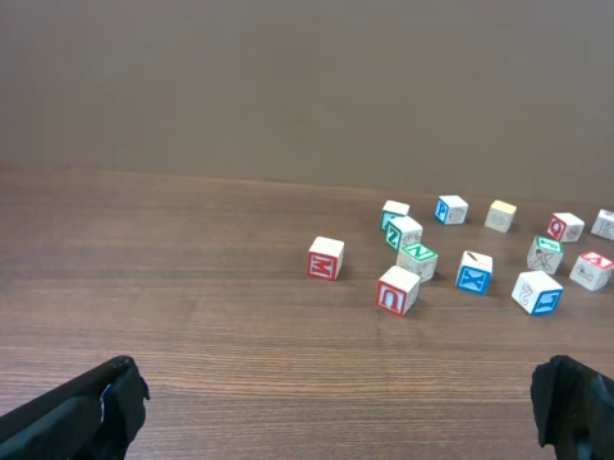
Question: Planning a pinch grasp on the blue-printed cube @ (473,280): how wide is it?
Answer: approximately 1.2 inches

